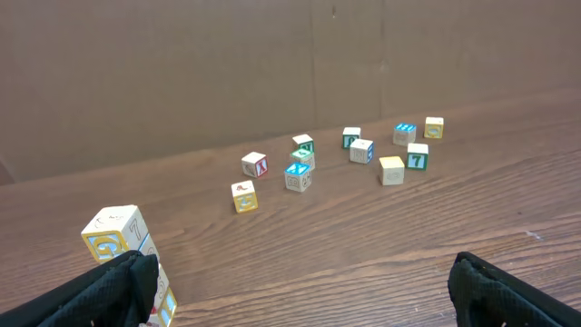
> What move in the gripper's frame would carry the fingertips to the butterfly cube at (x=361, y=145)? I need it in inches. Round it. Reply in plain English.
Measured from the fingertips in the end effector's frame, the butterfly cube at (x=361, y=145) lies 5 inches to the right, 5 inches down and 15 inches forward.
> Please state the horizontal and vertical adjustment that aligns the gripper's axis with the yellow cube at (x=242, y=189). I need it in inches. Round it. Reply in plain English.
Aligning the claw with the yellow cube at (x=242, y=189) in the gripper's frame takes 3 inches to the left and 5 inches down.
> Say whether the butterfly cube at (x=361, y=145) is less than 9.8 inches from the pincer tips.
no
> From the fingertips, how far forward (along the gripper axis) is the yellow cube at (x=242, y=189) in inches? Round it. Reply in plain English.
Depth-wise, along the approach, the yellow cube at (x=242, y=189) lies in front of the fingers by 11 inches.
